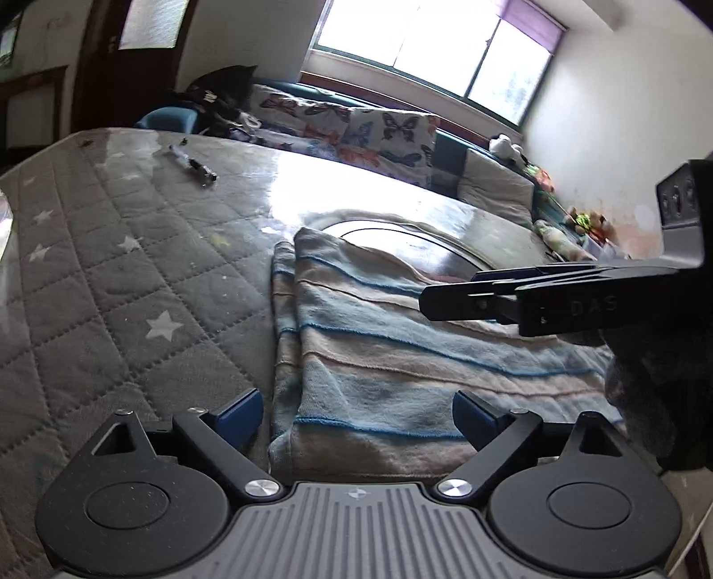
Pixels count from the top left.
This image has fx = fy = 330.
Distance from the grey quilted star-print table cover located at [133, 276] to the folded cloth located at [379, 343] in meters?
0.18 metres.
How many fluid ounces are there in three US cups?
Three US cups equal 24 US fluid ounces.
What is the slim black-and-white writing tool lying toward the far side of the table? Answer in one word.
Pen
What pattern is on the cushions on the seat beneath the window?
Butterflies
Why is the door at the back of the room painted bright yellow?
It isn't; it's dark brown.
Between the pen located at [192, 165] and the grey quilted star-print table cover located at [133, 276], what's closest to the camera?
The grey quilted star-print table cover.
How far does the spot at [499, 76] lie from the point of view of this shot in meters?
2.33 metres.
